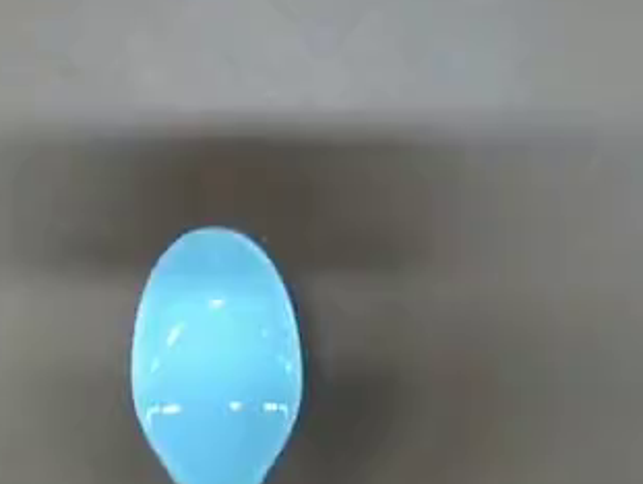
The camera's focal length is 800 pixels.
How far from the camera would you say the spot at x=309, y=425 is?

approx. 17.3 cm

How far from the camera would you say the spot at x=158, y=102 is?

approx. 16.4 cm

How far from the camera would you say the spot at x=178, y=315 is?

approx. 14.3 cm

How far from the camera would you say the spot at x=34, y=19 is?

approx. 16.2 cm

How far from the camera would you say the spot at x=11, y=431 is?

approx. 17.1 cm

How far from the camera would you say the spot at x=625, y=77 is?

approx. 16.7 cm

